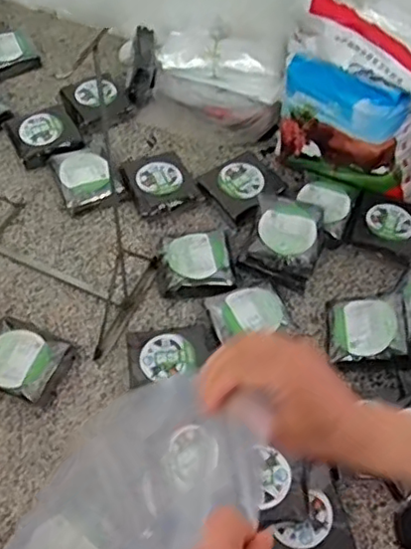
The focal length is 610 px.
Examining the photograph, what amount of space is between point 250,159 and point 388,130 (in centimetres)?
43.8

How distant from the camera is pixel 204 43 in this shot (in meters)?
1.90

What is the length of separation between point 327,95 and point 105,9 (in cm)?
101.2

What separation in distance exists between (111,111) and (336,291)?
0.89 meters

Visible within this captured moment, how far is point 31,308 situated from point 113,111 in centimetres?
71.2

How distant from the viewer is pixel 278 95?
1877mm

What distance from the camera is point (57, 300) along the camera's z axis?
5.331 feet

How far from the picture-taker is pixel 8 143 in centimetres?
191.9

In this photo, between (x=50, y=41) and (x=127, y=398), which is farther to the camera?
(x=50, y=41)

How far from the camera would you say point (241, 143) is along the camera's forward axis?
191.3 cm

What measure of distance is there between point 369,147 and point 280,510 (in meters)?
0.98

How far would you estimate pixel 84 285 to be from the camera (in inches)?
65.01

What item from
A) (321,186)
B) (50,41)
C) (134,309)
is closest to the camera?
(134,309)

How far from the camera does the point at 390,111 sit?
1636 mm

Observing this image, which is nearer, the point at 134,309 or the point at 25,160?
the point at 134,309

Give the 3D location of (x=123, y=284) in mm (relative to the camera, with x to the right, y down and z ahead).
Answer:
(-215, 27, 1601)

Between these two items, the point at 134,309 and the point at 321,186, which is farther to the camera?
the point at 321,186

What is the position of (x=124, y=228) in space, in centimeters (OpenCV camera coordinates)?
(-23.5, -13.4, 176.9)

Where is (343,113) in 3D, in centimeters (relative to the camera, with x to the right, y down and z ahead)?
(37.8, -43.8, 166.7)

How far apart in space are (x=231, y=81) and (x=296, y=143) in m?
0.30

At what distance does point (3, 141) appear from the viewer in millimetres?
1917

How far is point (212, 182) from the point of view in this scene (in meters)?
1.79

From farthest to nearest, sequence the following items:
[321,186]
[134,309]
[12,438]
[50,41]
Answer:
1. [50,41]
2. [321,186]
3. [134,309]
4. [12,438]
